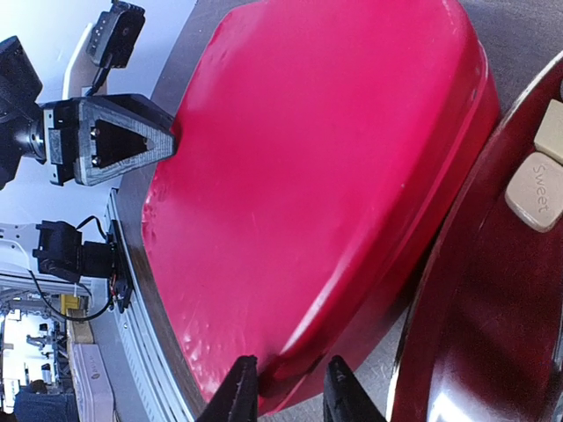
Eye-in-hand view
Prompt: From this vantage point, how far off is point (390, 357)? Tell me briefly.
Response: The camera depth at point (390, 357) is 129 mm.

Prompt: How far away from the viewer does point (452, 104) sit? Tell me briefly.
Response: Point (452, 104) is at a depth of 70 mm.

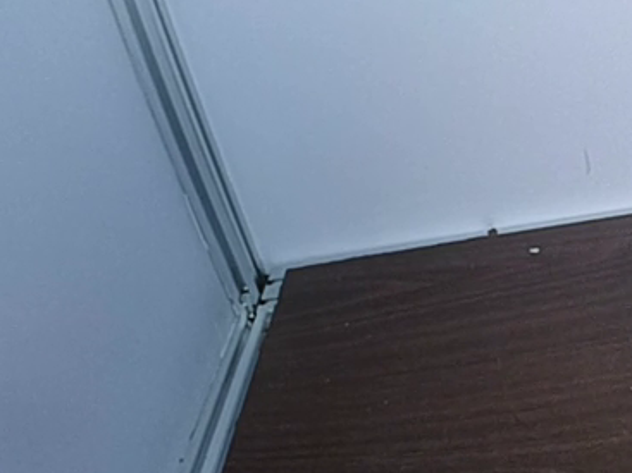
Prompt: From this vantage point, how far off is point (452, 191)? Tell me briefly.
Response: The camera depth at point (452, 191) is 469 mm.

Prompt: How far away from the viewer does point (607, 57) sit? Tell me briefly.
Response: Point (607, 57) is at a depth of 396 mm.

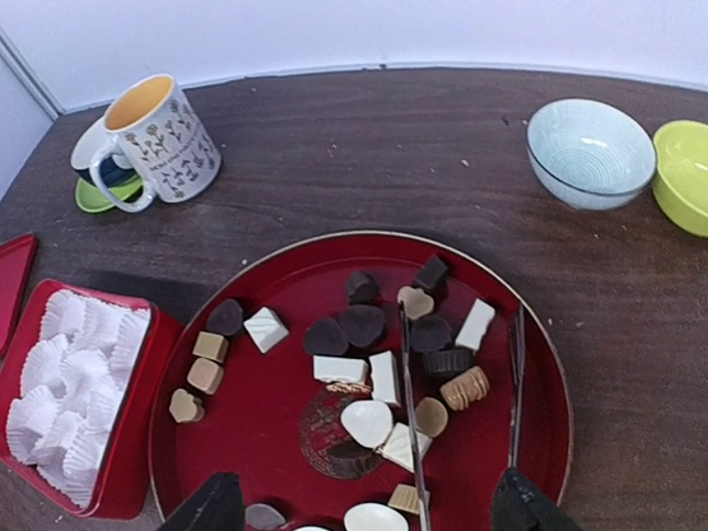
Prompt: From this vantage point, how far off is point (689, 172)? Tell me briefly.
Response: The camera depth at point (689, 172) is 312 mm.

Prompt: How far away from the viewer does point (469, 275) sit? Tell me briefly.
Response: Point (469, 275) is at a depth of 315 mm.

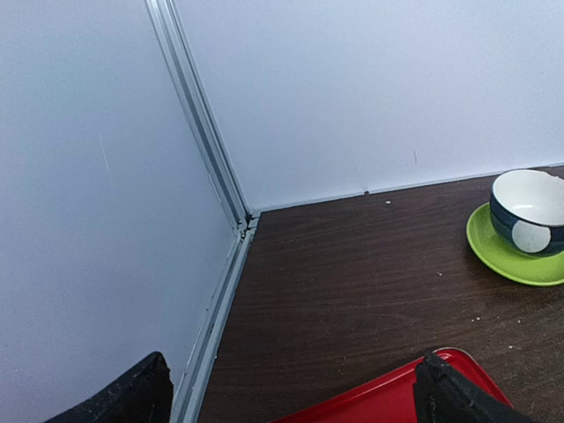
Prompt: From this vantage point, how far off is point (48, 352)? Tell me briefly.
Response: The camera depth at point (48, 352) is 150 mm.

Prompt: How far away from the viewer does point (98, 121) sit? Tell me briefly.
Response: Point (98, 121) is at a depth of 240 mm.

